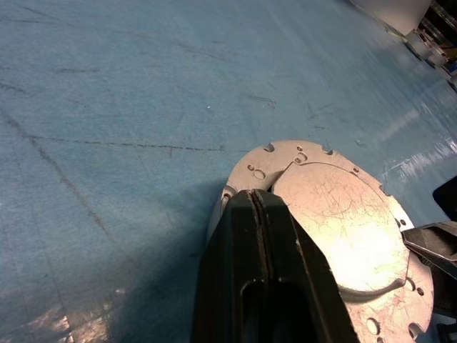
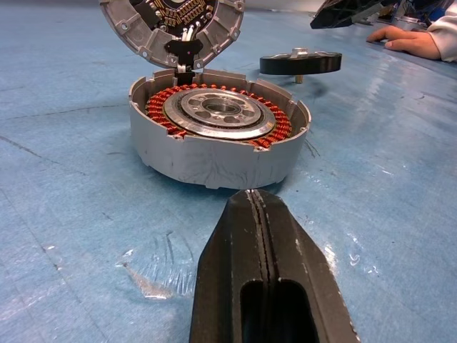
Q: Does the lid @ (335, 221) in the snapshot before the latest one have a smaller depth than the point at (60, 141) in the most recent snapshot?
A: Yes
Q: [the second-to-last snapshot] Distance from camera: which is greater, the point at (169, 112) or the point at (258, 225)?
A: The point at (169, 112)
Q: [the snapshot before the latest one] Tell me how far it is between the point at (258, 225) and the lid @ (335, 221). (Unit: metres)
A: 0.048 m
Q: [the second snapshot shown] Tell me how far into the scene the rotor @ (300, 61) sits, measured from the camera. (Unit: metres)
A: 0.262 m
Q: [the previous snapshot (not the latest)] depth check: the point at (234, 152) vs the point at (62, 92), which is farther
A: The point at (234, 152)
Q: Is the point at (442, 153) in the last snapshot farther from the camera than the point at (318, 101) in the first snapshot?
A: No
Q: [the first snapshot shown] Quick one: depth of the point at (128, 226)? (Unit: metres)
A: 0.111 m
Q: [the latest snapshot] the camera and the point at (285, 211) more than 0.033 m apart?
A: Yes
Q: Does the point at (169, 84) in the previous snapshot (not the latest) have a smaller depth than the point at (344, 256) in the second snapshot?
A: No
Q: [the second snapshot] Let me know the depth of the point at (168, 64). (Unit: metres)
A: 0.171 m
